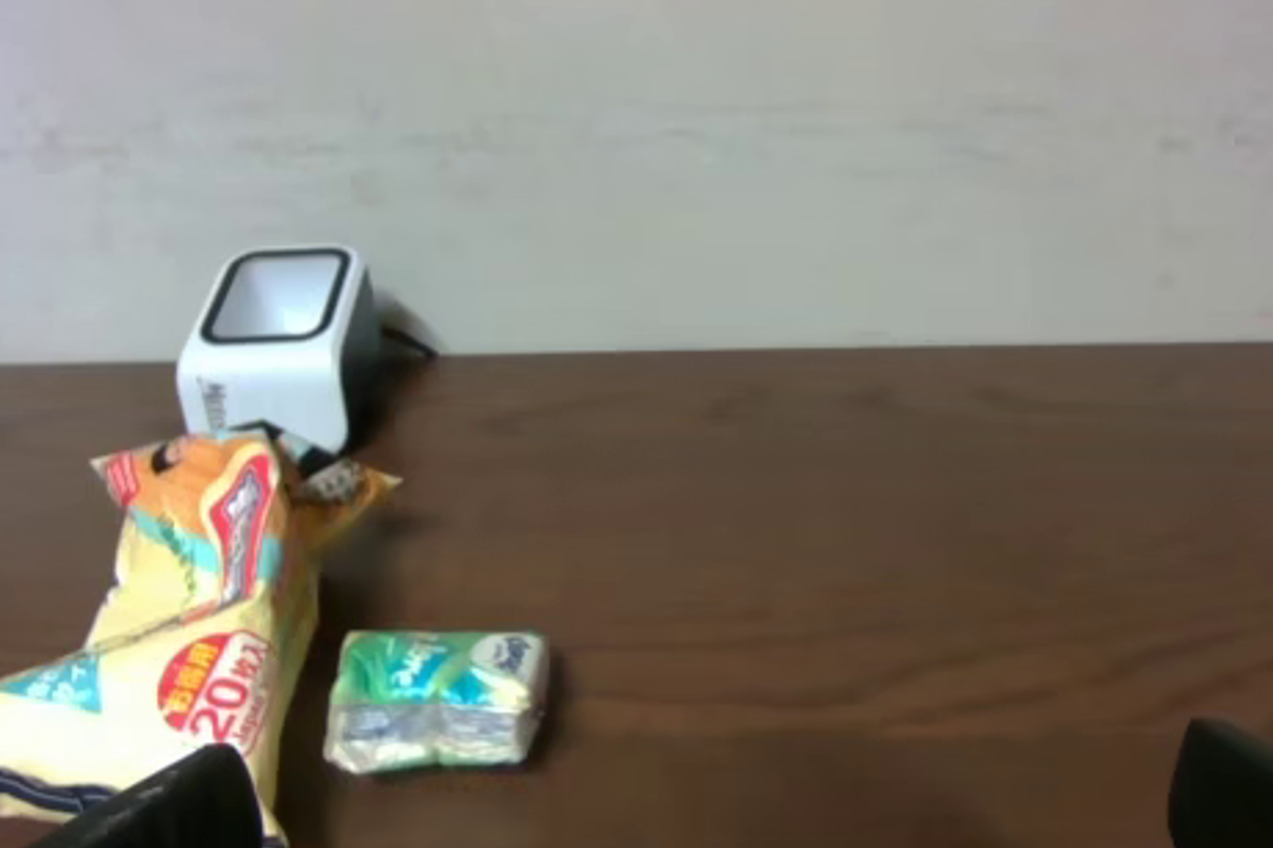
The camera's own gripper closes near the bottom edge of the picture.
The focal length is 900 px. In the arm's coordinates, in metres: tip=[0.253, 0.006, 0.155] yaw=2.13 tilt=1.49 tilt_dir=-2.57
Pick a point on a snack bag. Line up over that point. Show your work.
Snack bag: pixel (31, 744)
Where the gripper would land: below the picture
Offset right in the picture: about -0.198 m
Offset up in the picture: about 0.121 m
Picture right, in the arm's axes = (cos(yaw), sin(yaw)) = (cos(2.13), sin(2.13)) = (-0.531, 0.848)
Picture up, in the arm's axes = (-sin(yaw), cos(yaw)) = (-0.848, -0.531)
Move = offset right * picture right + offset up * picture up = -0.198 * (-0.531, 0.848) + 0.121 * (-0.848, -0.531) = (0.003, -0.232) m
Target = tip + move = (0.253, 0.006) + (0.003, -0.232) = (0.256, -0.226) m
Distance to move = sqrt(0.003^2 + (-0.232)^2) = 0.232 m
Lined up to begin with (within 0.02 m)? 0.232 >= 0.02, so no
